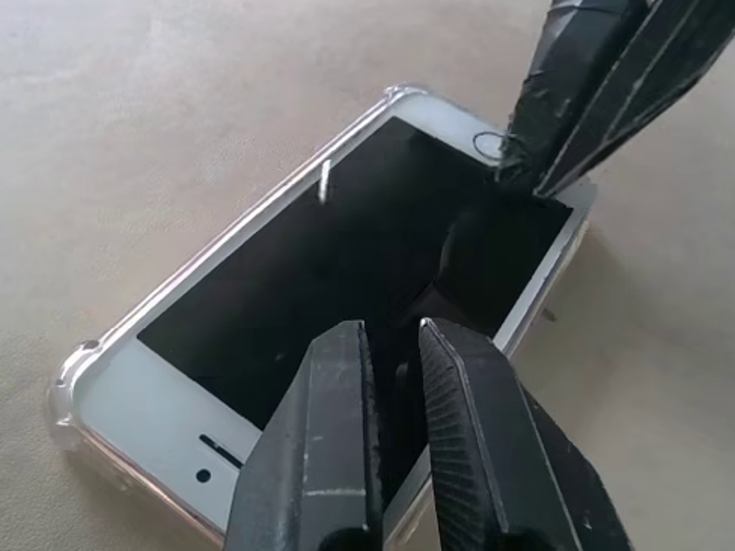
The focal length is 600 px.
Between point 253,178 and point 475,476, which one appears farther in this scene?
point 253,178

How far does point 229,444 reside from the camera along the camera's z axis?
0.096m

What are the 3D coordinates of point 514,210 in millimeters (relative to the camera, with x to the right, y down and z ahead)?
(34, -15, 141)

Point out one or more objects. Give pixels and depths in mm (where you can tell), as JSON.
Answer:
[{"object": "white smartphone", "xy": [356, 267], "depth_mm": 129}, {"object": "clear plastic phone case", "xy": [77, 366]}]

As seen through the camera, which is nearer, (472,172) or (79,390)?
(79,390)

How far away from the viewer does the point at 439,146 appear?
0.153 meters

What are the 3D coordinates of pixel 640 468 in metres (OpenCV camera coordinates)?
(0.053, 0.038, 0.116)

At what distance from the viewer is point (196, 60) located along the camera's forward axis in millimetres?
165

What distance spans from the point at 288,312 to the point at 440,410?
48mm

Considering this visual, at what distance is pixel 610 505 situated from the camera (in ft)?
0.200

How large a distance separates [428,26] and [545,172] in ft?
0.292

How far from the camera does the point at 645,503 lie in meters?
0.112

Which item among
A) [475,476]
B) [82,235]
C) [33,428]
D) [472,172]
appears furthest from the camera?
[472,172]

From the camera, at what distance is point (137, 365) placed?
100 millimetres

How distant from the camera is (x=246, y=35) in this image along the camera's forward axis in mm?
178

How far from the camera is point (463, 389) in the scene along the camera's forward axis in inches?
2.83
